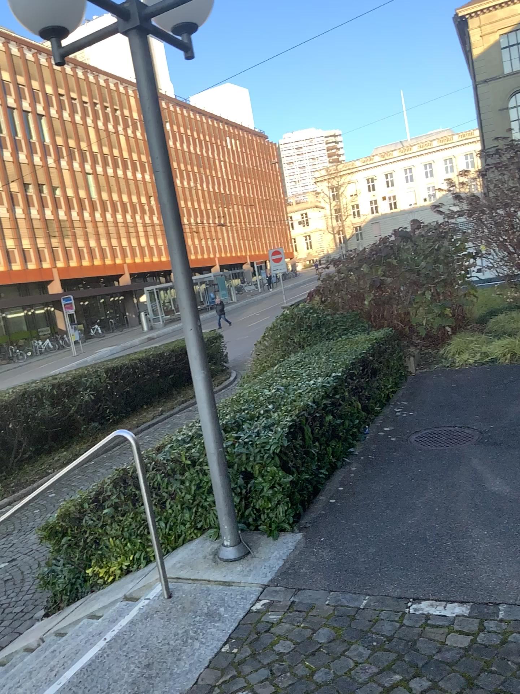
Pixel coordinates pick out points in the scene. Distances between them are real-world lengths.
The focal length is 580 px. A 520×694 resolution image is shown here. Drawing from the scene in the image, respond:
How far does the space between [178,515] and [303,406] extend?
136 centimetres

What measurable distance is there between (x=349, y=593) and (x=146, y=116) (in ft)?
9.05

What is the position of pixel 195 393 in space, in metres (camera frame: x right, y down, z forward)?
(-0.39, 0.33, 3.52)

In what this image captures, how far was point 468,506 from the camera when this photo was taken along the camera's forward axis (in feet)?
12.1

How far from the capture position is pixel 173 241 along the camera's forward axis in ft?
11.3

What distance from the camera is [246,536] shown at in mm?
3660

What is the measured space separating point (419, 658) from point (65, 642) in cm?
196

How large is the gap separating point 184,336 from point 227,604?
1498 millimetres

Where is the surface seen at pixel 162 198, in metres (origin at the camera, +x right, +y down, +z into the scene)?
(-0.56, -0.82, 3.36)

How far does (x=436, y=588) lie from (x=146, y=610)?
1526 millimetres

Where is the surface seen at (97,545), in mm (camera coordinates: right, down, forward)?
(-1259, 1603, 4500)

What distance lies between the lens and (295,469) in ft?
14.5

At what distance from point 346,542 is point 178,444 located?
1.56 meters

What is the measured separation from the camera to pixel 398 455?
195 inches

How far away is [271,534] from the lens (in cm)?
377

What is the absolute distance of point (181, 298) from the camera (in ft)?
11.3

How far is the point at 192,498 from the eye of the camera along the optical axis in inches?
165

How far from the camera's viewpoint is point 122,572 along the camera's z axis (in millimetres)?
4145
